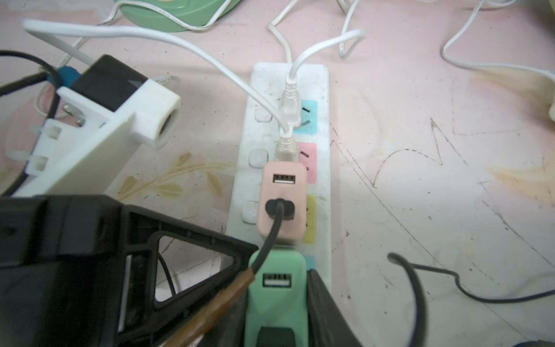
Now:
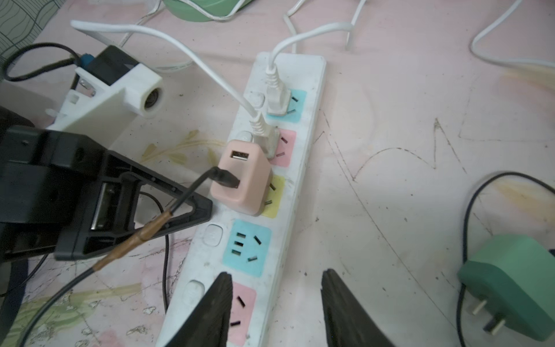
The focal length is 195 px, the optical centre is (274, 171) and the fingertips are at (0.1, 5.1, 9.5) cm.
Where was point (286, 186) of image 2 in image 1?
[318, 204]
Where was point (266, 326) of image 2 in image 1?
out of view
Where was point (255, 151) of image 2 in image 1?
[303, 171]
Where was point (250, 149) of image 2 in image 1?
[296, 170]
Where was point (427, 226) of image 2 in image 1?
[449, 220]
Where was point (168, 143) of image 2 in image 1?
[153, 173]
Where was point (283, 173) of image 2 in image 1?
[312, 191]
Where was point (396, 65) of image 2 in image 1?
[386, 71]
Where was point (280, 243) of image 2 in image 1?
[326, 270]
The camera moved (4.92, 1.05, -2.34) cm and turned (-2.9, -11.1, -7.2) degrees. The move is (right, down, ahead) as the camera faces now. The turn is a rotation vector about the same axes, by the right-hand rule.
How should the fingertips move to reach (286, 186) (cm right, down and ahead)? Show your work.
Same point in image 1: (318, 204)
Lens distortion: small
With the camera's turn undone = (318, 204) rotated by (2.9, 11.1, 7.2) degrees = (355, 204)
Shift in x = 355 - 286 = 69 px
Pixels from centre = 355 - 274 = 81 px
Depth = (focal length · move right - pixels from centre · move ahead) / shift = (195 · 4.92 - 81 · (-2.34)) / 69 = (959.4 - (-189.54)) / 69 = 1148.94 / 69 = 16.7 cm
Right of the camera = (x - centre x) · depth / focal length = (286 - 274) · 16.7 / 195 = 1.0 cm
Down from the camera = (y - centre y) · depth / focal length = (186 - 171) · 16.7 / 195 = 1.3 cm
Offset = (right, down, depth) - fingertips = (1.0, 1.3, 16.7) - (0.1, 5.1, 9.5) = (0.9, -3.8, 7.2) cm
Between the fingers? no
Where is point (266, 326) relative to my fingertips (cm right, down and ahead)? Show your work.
Same point in image 1: out of view, so can't triangulate
Depth by eye ≈ 13.8 cm
Right of the camera ≈ -0.6 cm
Down from the camera ≈ 10.3 cm
Offset = (right, down, depth) - fingertips = (-0.6, 10.3, 13.8) - (0.1, 5.1, 9.5) = (-0.7, 5.2, 4.3) cm
Between the fingers? no
